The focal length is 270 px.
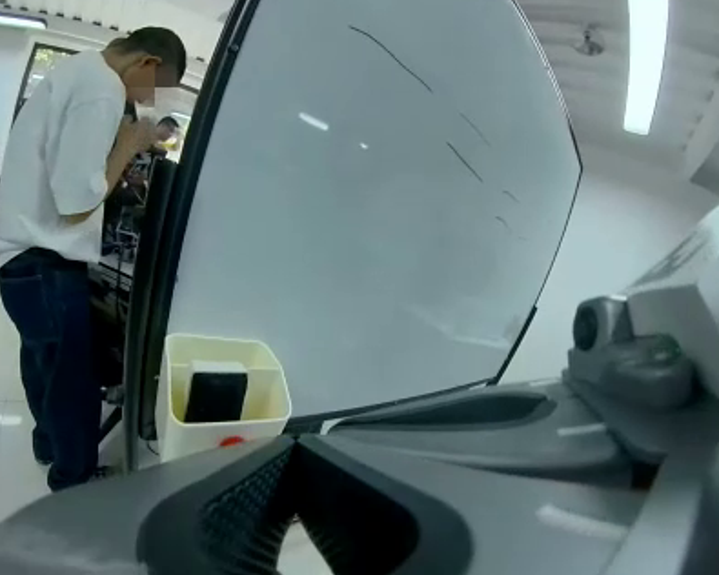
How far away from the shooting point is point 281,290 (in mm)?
301

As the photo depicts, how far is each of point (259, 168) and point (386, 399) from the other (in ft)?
1.54

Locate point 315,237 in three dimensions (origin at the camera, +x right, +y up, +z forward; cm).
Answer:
(-4.8, 5.7, 30.4)

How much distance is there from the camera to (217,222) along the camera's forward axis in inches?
8.90

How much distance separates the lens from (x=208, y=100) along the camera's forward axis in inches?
7.02

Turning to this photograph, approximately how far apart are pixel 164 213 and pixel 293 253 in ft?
0.47

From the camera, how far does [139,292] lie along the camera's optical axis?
18.9 cm

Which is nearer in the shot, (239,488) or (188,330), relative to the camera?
(239,488)

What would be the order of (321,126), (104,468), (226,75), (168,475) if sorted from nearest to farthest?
(168,475) < (226,75) < (321,126) < (104,468)

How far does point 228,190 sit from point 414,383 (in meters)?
0.52

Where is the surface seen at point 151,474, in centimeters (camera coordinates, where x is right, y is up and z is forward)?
(-5.3, -5.2, 5.1)

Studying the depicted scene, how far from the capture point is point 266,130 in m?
0.22

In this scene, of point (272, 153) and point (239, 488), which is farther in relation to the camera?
point (272, 153)

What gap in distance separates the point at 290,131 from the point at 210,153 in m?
0.08

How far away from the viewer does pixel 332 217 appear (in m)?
0.31

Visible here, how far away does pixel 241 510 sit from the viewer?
59 millimetres

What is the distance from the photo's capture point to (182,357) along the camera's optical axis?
0.780ft

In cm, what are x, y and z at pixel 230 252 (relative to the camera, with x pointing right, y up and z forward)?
(-12.4, 3.6, 24.5)

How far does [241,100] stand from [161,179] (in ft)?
0.33

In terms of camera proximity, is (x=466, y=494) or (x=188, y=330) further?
(x=188, y=330)

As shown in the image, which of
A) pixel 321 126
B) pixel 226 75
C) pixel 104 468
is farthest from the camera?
pixel 104 468

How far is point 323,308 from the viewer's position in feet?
1.14

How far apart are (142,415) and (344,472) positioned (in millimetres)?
291
